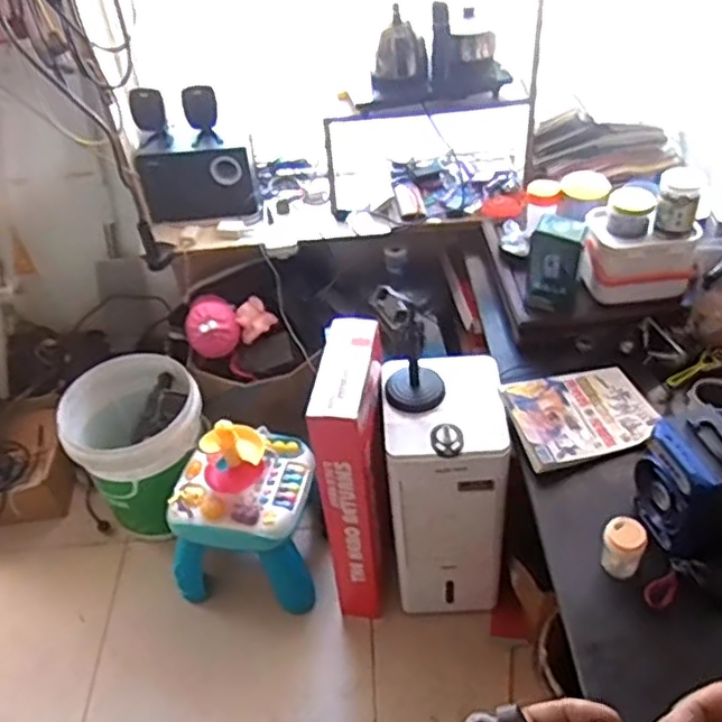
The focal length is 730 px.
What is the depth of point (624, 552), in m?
1.066
